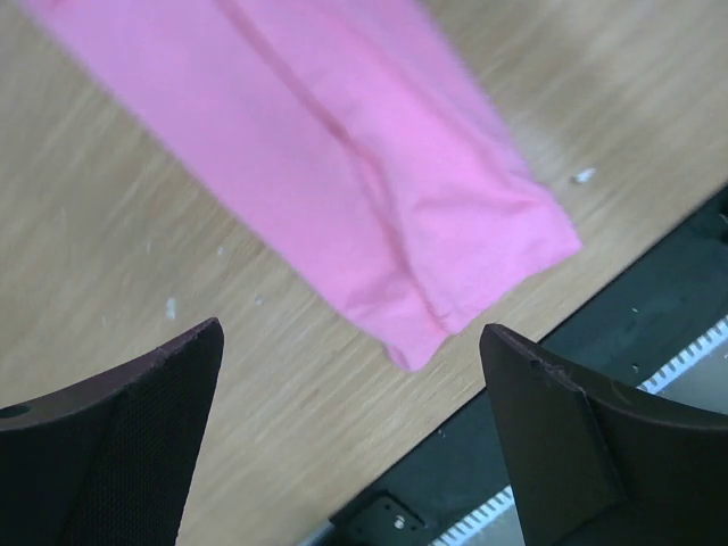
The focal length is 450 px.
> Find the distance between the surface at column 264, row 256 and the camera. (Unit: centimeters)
39.0 cm
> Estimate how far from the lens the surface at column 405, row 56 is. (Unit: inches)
13.9 in
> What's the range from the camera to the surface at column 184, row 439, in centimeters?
11.8 cm
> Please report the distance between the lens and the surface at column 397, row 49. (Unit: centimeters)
35.0 cm
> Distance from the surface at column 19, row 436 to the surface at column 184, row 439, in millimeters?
61 mm
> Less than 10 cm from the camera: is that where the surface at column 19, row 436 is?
yep
